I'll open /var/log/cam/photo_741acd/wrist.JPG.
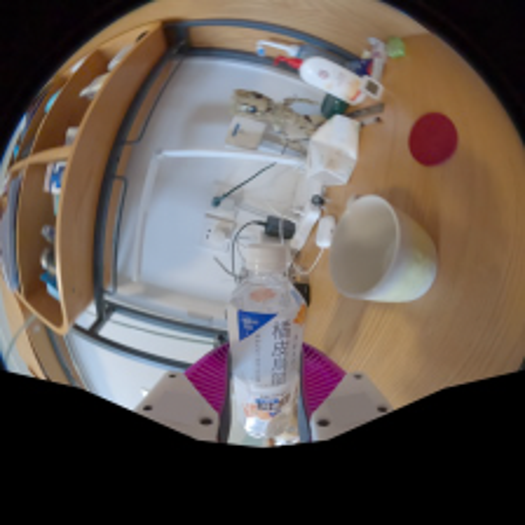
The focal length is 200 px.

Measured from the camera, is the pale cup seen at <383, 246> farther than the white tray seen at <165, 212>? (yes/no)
No.
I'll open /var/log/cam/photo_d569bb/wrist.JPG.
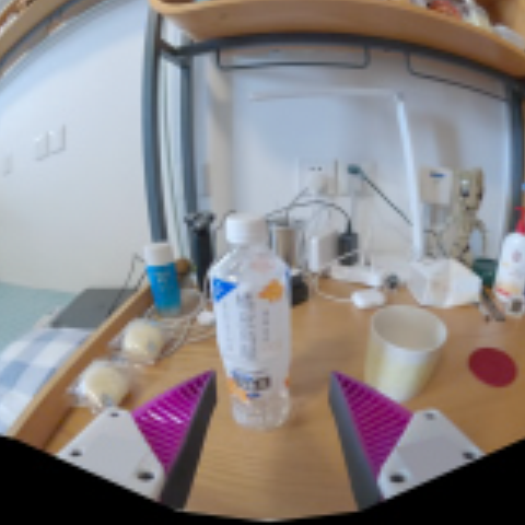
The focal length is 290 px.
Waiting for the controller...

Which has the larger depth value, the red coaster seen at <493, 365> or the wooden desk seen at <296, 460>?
The red coaster.
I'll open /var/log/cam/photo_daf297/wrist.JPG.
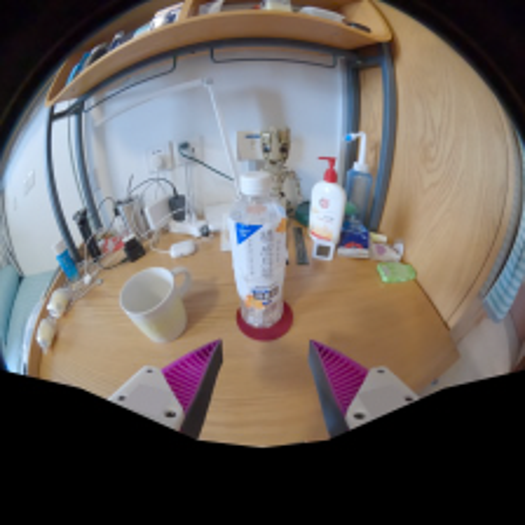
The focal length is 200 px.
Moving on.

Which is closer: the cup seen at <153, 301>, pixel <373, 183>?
The cup seen at <153, 301>.
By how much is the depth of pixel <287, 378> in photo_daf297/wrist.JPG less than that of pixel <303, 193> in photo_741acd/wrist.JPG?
25 cm.
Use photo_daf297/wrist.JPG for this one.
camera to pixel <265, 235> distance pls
19 cm.
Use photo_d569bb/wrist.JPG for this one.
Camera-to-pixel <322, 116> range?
58 cm.
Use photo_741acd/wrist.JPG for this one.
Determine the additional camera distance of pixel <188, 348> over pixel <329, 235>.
30 cm.
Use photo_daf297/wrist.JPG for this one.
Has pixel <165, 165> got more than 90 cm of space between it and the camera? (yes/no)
No.
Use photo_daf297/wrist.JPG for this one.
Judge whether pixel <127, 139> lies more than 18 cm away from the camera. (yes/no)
Yes.
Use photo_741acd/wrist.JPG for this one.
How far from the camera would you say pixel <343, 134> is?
29 cm.
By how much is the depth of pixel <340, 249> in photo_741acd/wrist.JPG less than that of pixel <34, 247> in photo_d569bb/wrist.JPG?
67 cm.
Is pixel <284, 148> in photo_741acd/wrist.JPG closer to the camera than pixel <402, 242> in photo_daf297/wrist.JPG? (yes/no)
No.
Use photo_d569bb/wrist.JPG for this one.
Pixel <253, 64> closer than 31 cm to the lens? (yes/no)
No.
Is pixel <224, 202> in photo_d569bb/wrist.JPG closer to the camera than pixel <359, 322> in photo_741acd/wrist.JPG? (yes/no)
No.
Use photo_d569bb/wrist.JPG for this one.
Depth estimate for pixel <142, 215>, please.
77 cm.
